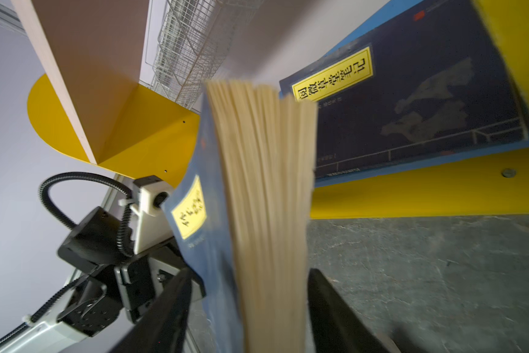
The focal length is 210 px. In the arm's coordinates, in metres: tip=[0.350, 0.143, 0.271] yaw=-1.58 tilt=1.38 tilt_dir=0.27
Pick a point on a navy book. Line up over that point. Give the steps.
Navy book: at (412, 91)
Spot straight below the gripper: (464, 326)
Offset right in the image ~ 0.094 m (measured parallel to the ground, though from here the point appears left of the landing spot)
Offset up in the image ~ 0.125 m
Image right, in the arm's axes = (cos(yaw), sin(yaw)) = (cos(-1.58), sin(-1.58)) = (-0.009, -1.000)
Image up, in the arm's axes = (-sin(yaw), cos(yaw)) = (1.000, -0.009)
Move = offset right * image right + offset up * image up = 0.094 * (-0.009, -1.000) + 0.125 * (1.000, -0.009) = (0.124, -0.095) m
New position = tip + move = (0.350, 0.143) + (0.124, -0.095) = (0.474, 0.048) m
Distance to move = sqrt(0.124**2 + (-0.095)**2) = 0.156 m
Lined up already (within 0.02 m)? 0.156 >= 0.02, so no
